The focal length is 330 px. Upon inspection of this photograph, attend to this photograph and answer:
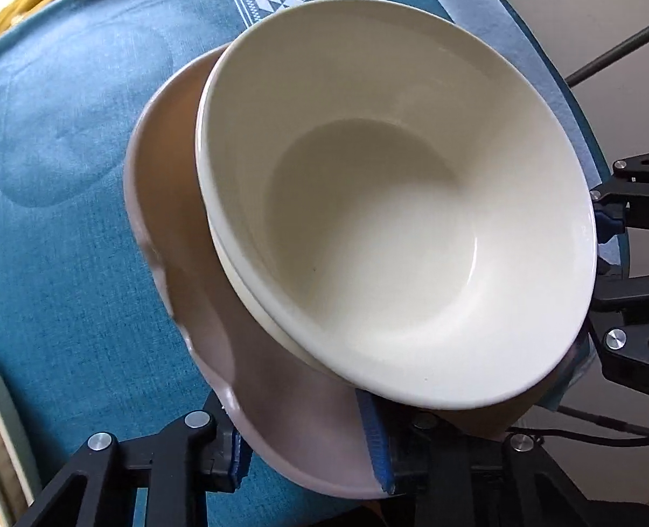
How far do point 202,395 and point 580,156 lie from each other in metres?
0.243

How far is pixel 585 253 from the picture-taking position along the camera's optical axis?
3.15 inches

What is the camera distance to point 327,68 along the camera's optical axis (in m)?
0.096

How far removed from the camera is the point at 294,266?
4.16 inches

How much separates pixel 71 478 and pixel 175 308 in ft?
0.170

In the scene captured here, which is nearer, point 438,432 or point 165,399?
point 438,432

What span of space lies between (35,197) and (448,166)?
0.204 m

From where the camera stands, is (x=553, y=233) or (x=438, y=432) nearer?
(x=438, y=432)

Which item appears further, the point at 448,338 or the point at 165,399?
the point at 165,399

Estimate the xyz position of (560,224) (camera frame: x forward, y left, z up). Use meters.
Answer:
(0.092, -0.080, 0.014)

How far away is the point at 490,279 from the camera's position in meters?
0.113

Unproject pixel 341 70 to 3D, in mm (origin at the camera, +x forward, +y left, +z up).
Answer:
(99, -6, 65)

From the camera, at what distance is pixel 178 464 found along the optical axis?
57 mm

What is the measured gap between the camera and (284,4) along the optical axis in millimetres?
163

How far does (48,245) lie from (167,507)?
0.143 m

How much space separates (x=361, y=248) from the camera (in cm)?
11.4

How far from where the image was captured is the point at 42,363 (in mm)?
113
